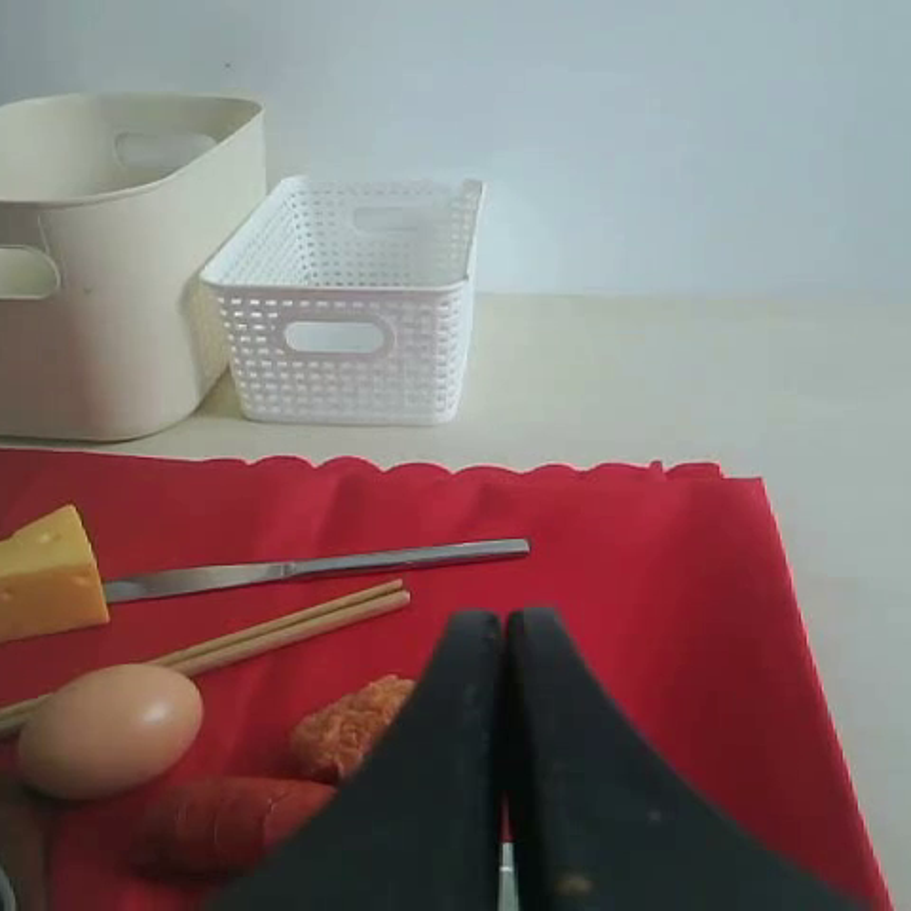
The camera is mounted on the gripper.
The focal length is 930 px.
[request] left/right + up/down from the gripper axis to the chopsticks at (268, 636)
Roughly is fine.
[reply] Left: 9 centimetres and down: 15 centimetres
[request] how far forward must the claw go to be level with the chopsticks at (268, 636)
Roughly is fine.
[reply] 23 centimetres
